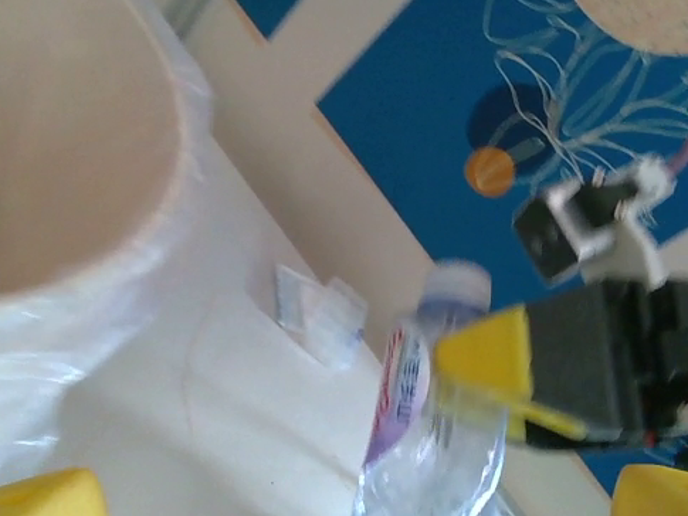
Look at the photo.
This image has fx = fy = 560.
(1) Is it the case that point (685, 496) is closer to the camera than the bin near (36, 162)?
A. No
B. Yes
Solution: B. Yes
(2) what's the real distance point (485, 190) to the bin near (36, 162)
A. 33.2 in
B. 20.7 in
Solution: B. 20.7 in
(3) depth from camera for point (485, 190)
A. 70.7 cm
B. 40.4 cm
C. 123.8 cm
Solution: A. 70.7 cm
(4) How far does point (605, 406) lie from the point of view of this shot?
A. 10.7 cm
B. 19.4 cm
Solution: B. 19.4 cm
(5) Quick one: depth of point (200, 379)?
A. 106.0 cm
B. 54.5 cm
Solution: B. 54.5 cm
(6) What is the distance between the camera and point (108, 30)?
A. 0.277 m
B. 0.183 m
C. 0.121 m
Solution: A. 0.277 m
